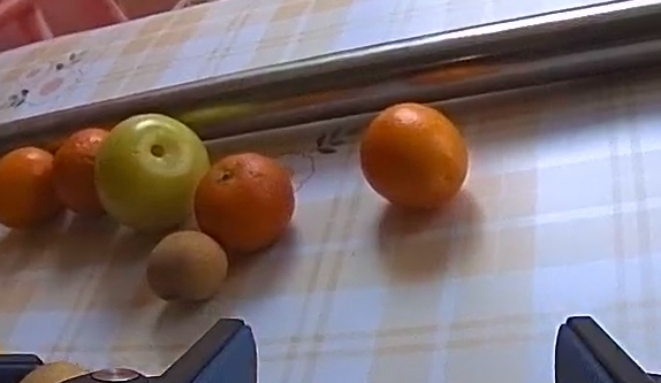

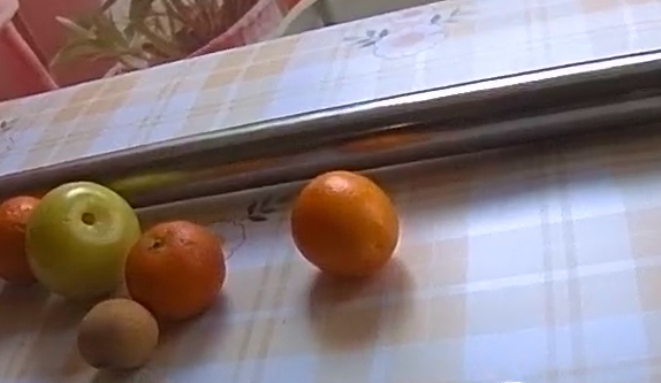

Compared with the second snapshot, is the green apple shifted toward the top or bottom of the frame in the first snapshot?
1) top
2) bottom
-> 1) top
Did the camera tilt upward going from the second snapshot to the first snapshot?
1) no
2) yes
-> 1) no
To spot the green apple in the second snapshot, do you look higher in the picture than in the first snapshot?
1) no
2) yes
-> 1) no
